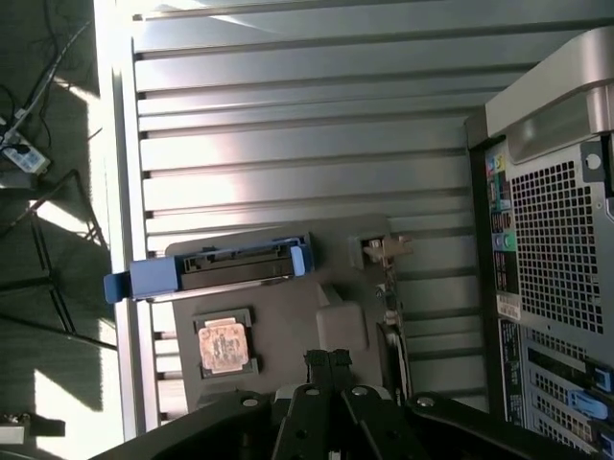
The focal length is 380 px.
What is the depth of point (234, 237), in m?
0.368
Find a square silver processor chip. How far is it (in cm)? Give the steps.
Pixel: (223, 339)
Endpoints: (219, 319), (227, 372)
Size in the image = sqrt((227 - 219)**2 + (372 - 319)**2) = 54 px
Physical size ~ 5.0 cm
Depth = focal length * physical size / size in the image = 380 * 5.0 / 54 = 35.2 cm
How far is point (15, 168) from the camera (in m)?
1.178
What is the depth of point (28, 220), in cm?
117.8
